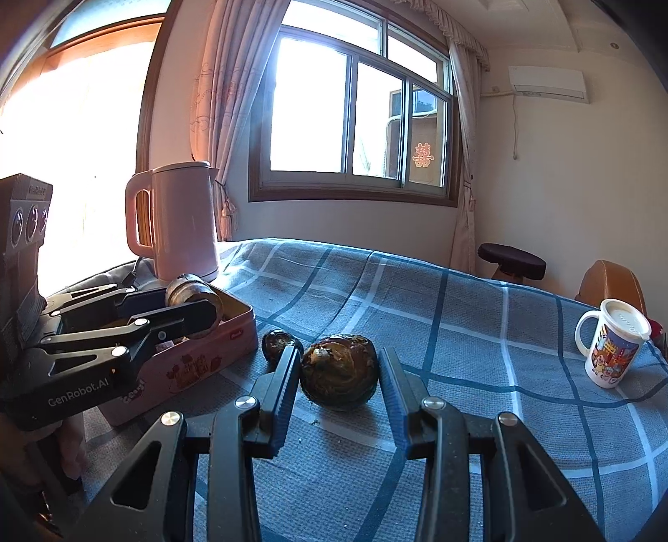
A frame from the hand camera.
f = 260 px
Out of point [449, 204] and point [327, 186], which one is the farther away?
That's point [449, 204].
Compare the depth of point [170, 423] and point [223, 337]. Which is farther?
Point [223, 337] lies farther out.
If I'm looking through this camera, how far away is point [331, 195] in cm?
About 138.1 cm from the camera.
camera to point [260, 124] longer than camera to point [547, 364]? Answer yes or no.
yes
